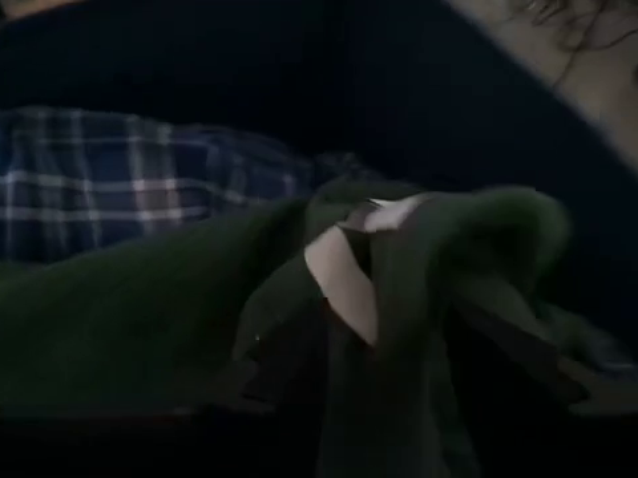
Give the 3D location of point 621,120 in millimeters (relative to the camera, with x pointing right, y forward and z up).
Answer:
(1188, 1602, 468)

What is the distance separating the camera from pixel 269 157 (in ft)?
0.935

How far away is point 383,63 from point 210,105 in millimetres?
128

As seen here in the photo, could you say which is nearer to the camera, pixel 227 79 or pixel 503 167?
pixel 503 167

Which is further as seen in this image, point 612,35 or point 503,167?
point 612,35

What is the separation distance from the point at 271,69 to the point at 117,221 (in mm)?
164

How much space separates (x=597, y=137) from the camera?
0.638 ft

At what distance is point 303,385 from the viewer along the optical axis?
0.070 m

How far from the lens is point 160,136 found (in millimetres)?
252

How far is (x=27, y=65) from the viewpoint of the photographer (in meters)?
0.253

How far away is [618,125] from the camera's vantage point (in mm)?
1589

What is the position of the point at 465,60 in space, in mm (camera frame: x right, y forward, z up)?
(84, 240, 102)

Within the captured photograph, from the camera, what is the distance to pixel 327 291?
111mm

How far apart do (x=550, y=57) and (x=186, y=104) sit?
6.166ft

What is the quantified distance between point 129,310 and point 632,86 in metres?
2.138

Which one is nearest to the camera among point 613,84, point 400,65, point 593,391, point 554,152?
point 593,391

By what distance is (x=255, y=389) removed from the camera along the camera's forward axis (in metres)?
0.062

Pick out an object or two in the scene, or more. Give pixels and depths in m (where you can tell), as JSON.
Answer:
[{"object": "blue plaid garment", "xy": [79, 173], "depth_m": 0.234}, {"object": "white label", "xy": [344, 278]}]
